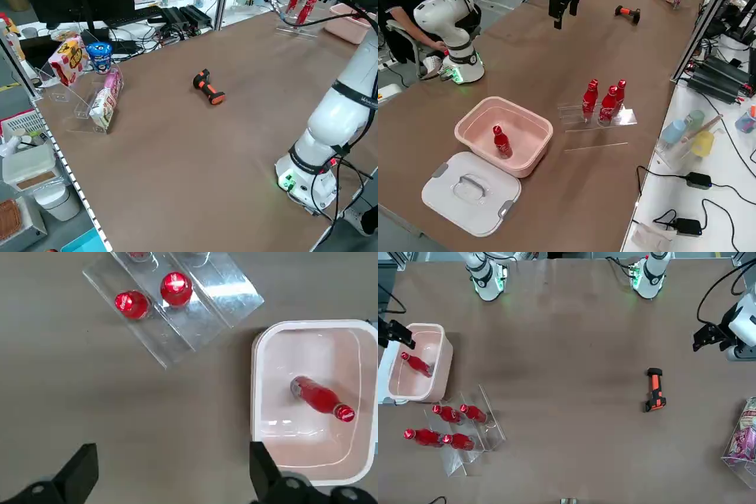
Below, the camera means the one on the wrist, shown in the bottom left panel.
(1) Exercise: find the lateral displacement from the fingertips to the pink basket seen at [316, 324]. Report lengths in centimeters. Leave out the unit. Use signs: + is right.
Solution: 23.6
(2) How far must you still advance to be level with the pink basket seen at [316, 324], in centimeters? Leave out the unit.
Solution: 32.0
